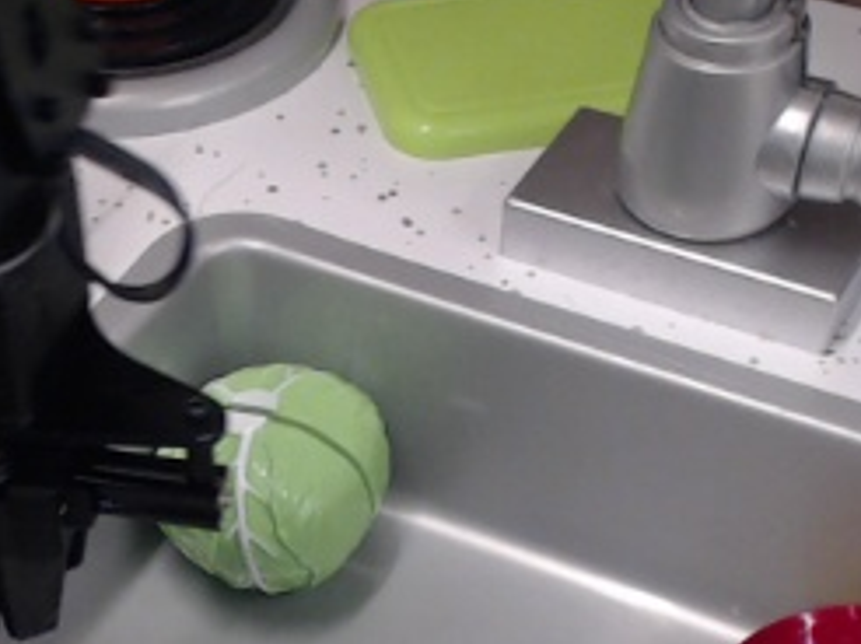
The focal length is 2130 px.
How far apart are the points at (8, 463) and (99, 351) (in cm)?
3.1
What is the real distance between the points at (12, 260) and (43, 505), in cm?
6.4
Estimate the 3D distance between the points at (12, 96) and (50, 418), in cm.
8.1
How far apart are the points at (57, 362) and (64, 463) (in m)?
0.021
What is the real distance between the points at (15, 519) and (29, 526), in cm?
0.3
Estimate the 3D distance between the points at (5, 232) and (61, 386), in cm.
4.9
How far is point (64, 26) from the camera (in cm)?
38.1
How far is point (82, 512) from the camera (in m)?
0.455
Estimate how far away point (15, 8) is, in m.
0.357
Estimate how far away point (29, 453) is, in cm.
44.4
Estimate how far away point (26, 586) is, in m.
0.463
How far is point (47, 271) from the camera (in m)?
0.424
